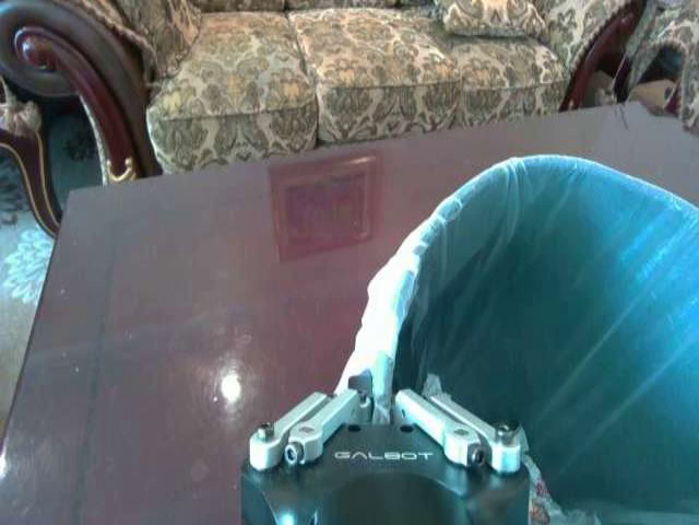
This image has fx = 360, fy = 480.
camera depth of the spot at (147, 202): 28.0 inches
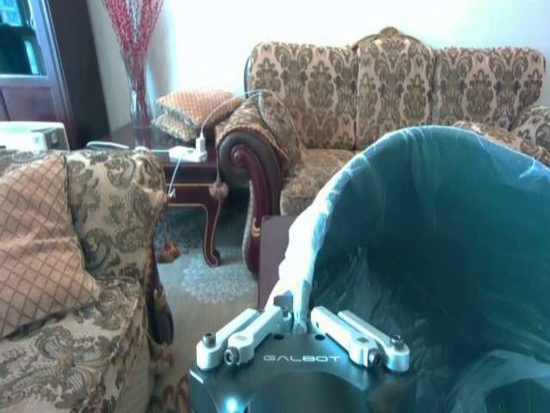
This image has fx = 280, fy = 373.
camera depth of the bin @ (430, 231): 8.9 inches
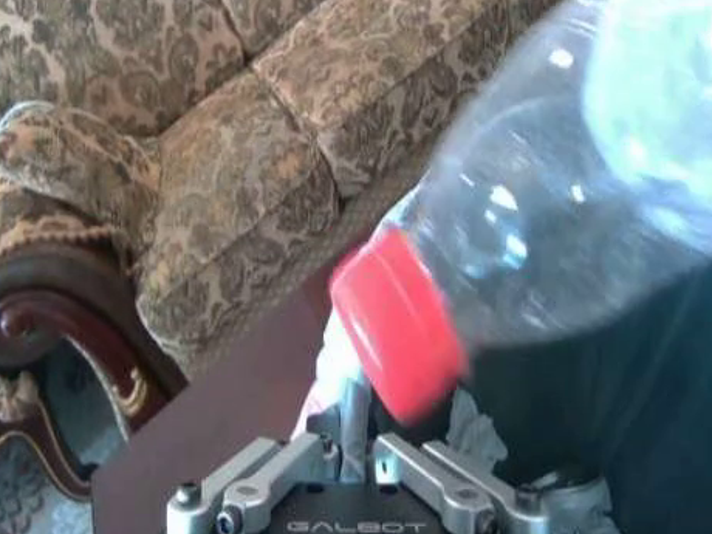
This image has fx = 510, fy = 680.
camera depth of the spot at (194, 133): 57.2 inches
